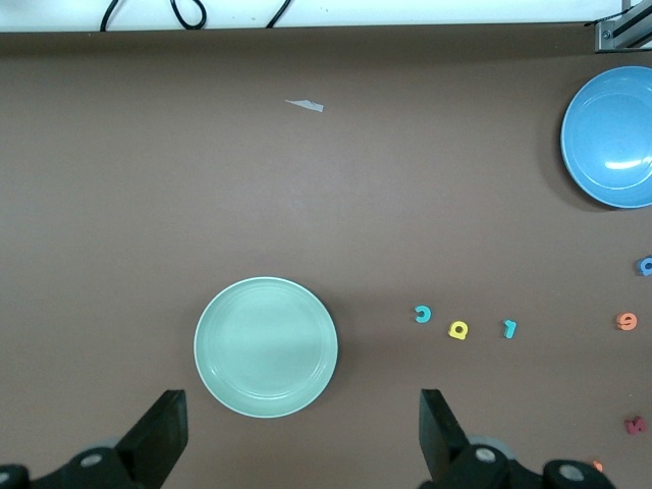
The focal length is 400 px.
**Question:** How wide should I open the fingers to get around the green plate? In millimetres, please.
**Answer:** 196 millimetres.

